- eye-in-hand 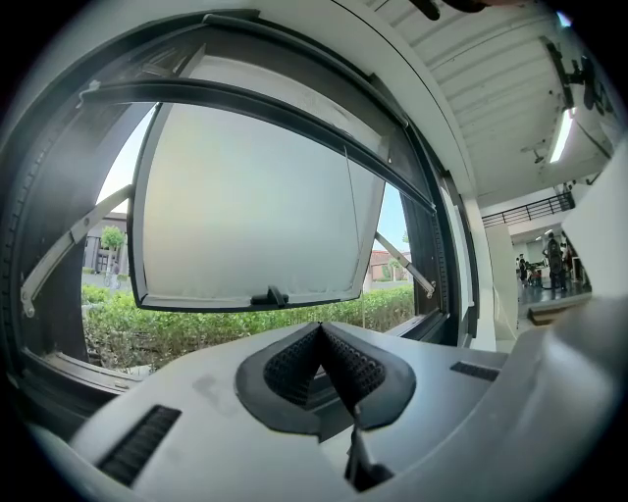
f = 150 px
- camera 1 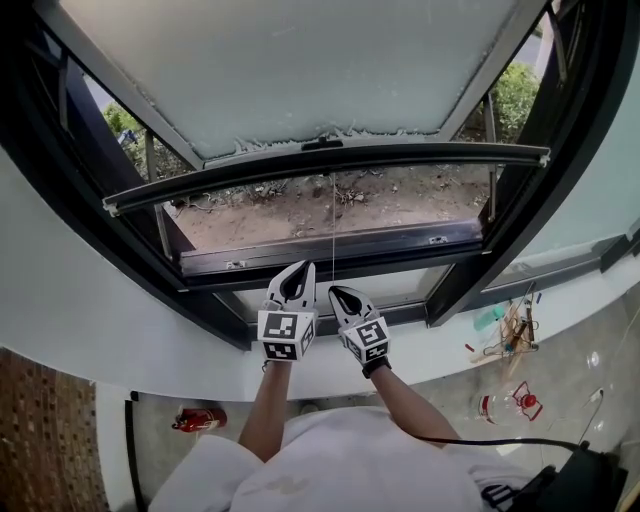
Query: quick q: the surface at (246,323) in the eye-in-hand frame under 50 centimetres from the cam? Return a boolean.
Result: false
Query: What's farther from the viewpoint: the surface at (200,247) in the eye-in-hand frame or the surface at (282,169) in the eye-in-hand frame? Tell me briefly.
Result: The surface at (282,169) in the eye-in-hand frame sits farther back.
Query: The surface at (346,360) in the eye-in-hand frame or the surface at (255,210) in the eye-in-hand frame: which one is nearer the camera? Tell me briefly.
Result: The surface at (346,360) in the eye-in-hand frame is closer.
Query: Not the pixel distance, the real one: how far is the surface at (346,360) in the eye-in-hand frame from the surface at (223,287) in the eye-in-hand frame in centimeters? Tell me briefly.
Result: Roughly 41.9 centimetres in a straight line.
